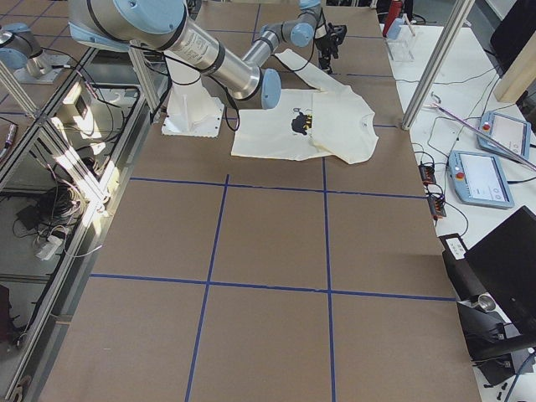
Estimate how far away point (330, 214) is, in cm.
117.9
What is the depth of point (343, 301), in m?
0.99
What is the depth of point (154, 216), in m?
1.17
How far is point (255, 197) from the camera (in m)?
1.22
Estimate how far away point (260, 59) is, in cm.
110.5
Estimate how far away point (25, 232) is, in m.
1.95
